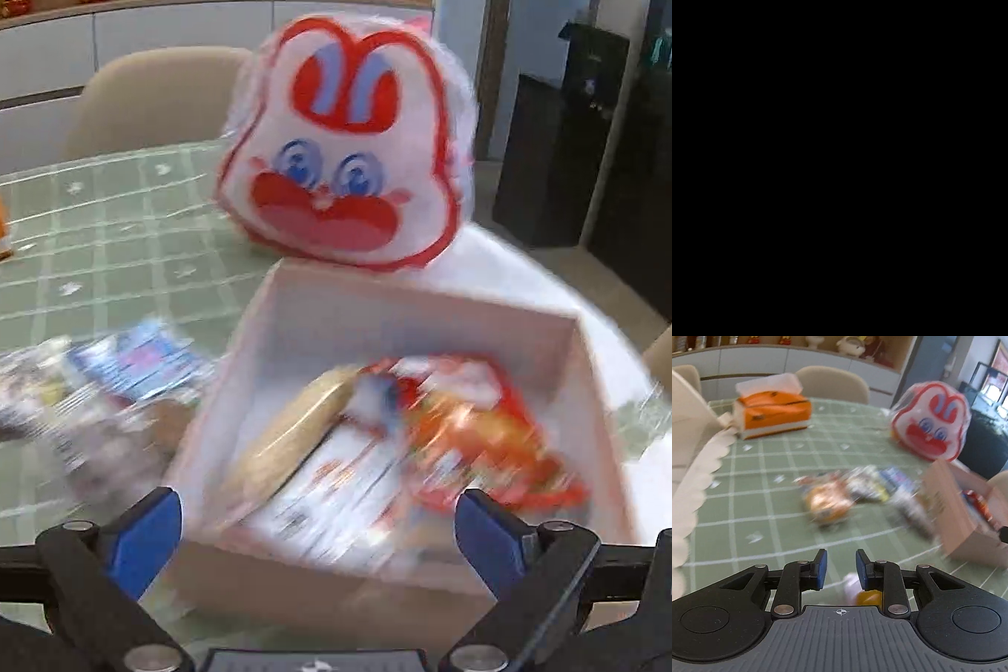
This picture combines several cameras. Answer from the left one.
will need to grip the tan bar at <302, 422>, how wide is it
I need it in cm.
2.7 centimetres
Is it the tan bar at <302, 422> or the big rabbit-face bag at <347, 162> that's farther from the camera?
the big rabbit-face bag
